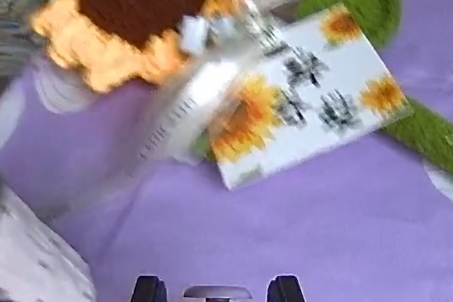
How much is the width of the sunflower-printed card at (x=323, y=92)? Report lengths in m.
0.100
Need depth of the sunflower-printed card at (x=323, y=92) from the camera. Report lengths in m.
0.280
